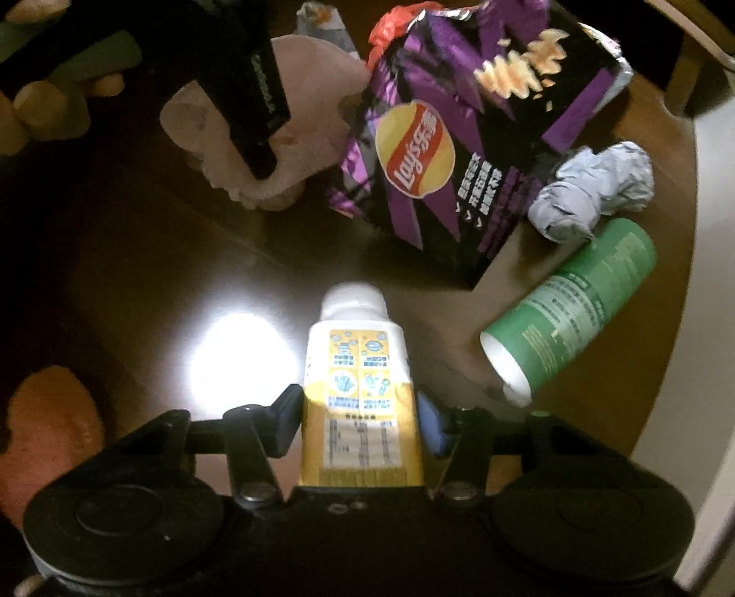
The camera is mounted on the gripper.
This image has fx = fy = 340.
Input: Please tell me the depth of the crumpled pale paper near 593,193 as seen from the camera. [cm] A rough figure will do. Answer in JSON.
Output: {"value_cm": 21}
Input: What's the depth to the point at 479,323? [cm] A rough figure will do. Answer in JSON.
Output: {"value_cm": 24}
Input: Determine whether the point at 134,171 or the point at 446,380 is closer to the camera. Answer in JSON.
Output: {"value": "point at 446,380"}
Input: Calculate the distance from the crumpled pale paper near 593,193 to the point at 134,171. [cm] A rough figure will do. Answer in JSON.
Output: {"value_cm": 43}
